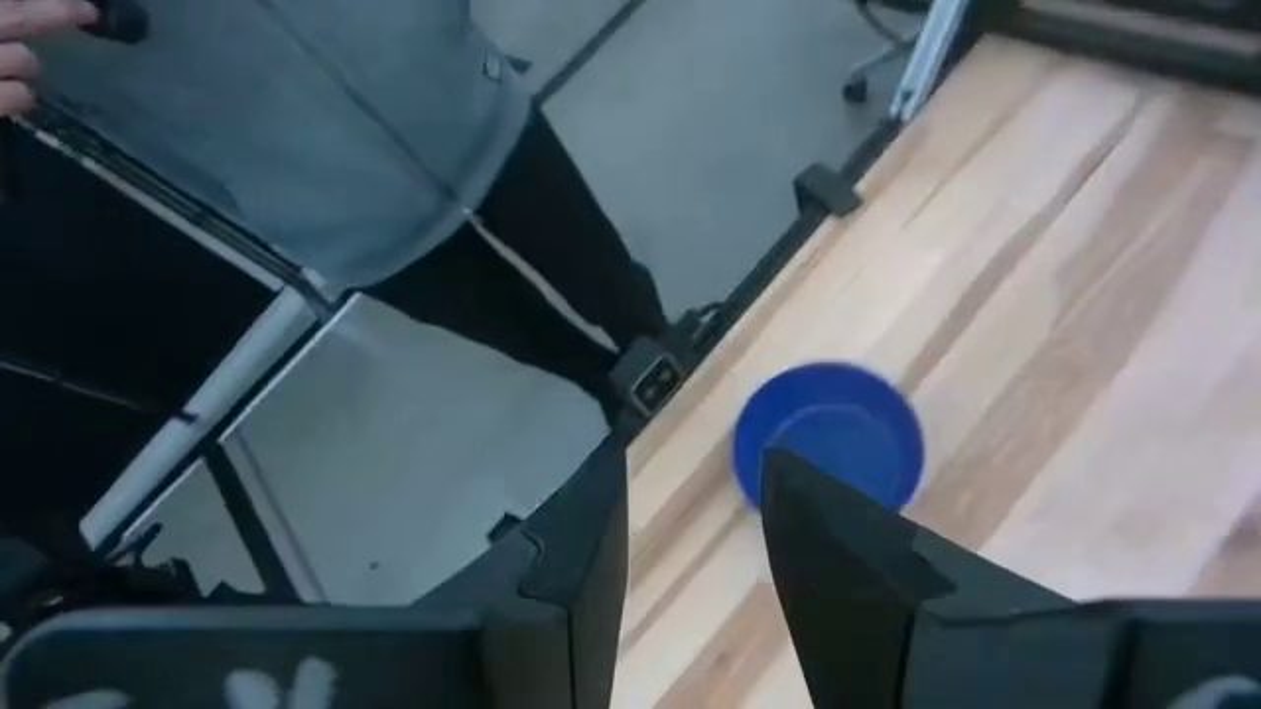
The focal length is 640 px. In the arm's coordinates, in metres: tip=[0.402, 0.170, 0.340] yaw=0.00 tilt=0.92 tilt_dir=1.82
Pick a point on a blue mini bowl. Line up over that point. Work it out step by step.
Blue mini bowl: at (824, 412)
Where the gripper would land: (822, 650)
Gap right in the image ≈ 0.024 m
Gap up in the image ≈ 0.157 m
Image right, in the arm's axes = (cos(yaw), sin(yaw)) = (cos(0.00), sin(0.00)) = (1.000, 0.000)
Image up, in the arm's axes = (-sin(yaw), cos(yaw)) = (0.000, 1.000)
Move = gap right × image right + gap up × image up = 0.024 × (1.000, 0.000) + 0.157 × (0.000, 1.000) = (0.024, 0.157) m
New position = tip + move = (0.402, 0.170) + (0.024, 0.157) = (0.426, 0.327) m
Length of the move = √(0.024² + 0.157²) = 0.159 m
Lined up already (within 0.02 m)? 0.159 ≥ 0.02, so no
